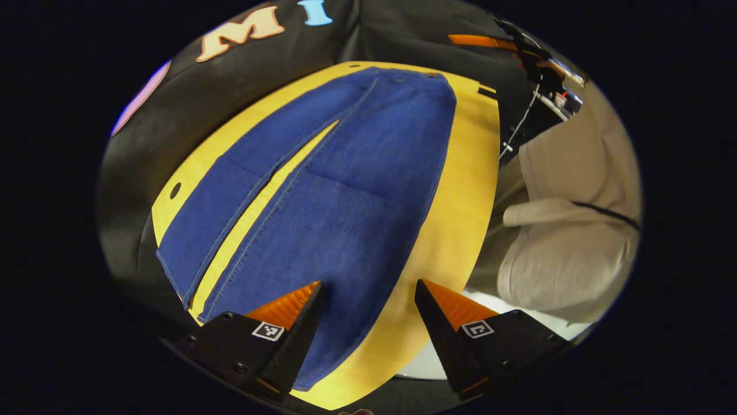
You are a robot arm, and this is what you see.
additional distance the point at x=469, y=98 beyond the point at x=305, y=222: 17.2 centimeters
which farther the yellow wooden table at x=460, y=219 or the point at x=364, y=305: the yellow wooden table at x=460, y=219
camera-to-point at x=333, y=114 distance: 28.7 centimeters
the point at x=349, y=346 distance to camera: 11.7 centimeters
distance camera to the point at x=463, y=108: 31.1 centimeters
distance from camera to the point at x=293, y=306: 9.6 centimeters
